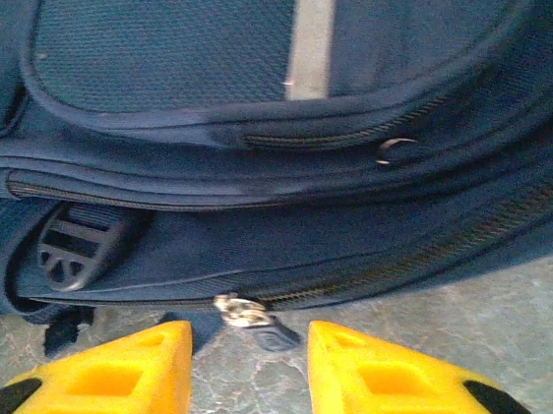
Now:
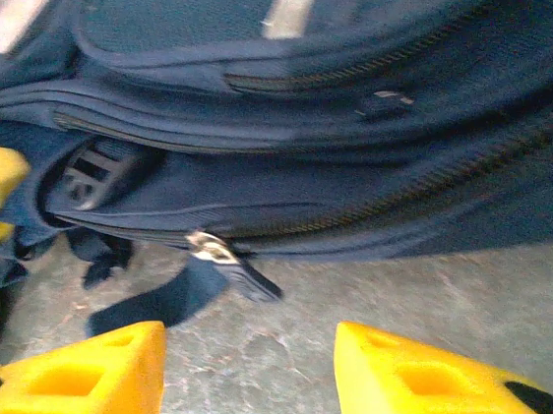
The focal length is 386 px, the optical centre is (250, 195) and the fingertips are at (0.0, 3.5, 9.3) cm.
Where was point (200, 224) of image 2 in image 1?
[228, 289]
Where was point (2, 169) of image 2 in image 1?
out of view
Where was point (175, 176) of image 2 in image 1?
[174, 236]
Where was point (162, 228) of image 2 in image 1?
[180, 297]
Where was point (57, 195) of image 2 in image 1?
[31, 276]
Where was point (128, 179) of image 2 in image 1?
[119, 248]
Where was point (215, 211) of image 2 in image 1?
[241, 276]
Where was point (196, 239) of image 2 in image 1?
[226, 305]
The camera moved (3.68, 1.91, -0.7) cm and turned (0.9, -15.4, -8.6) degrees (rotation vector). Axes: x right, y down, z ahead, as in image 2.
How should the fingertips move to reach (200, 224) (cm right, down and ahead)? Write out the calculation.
Match in image 1: (228, 289)
Lens distortion: small
Without the rotation = (228, 289) rotated by (-0.9, 15.4, 8.6) degrees = (318, 301)
Shift in x = 318 - 200 = 118 px
Pixels from centre = 318 - 250 = 68 px
Depth = (focal length × move right - pixels from centre × move ahead) / shift = (386 × 3.68 - 68 × (-0.7)) / 118 = (1420.48 - (-47.6)) / 118 = 1468.08 / 118 = 12.4 cm
Right of the camera = (x - centre x) × depth / focal length = (200 - 250) × 12.4 / 386 = -1.6 cm
Down from the camera = (y - centre y) × depth / focal length = (224 - 195) × 12.4 / 386 = 0.9 cm
From the fingertips = (right, down, depth) - fingertips = (-1.6, 0.9, 12.4) - (0.0, 3.5, 9.3) = (-1.6, -2.6, 3.1) cm
Between the fingers? no
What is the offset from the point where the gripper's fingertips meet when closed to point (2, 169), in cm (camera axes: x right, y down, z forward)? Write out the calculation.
Match in image 1: out of view, so can't triangulate
Depth by eye ≈ 16.8 cm
Right of the camera = (x - centre x) × depth / focal length = (2 - 250) × 16.8 / 386 = -10.8 cm
Down from the camera = (y - centre y) × depth / focal length = (169 - 195) × 16.8 / 386 = -1.1 cm
From the fingertips = (right, down, depth) - fingertips = (-10.8, -1.1, 16.8) - (0.0, 3.5, 9.3) = (-10.8, -4.6, 7.5) cm
Between the fingers? no
